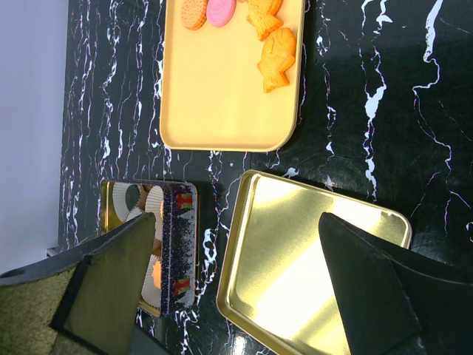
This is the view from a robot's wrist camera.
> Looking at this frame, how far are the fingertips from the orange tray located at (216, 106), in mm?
244 millimeters.
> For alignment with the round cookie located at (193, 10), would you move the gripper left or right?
Left.
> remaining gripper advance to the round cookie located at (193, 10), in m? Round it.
0.33 meters.
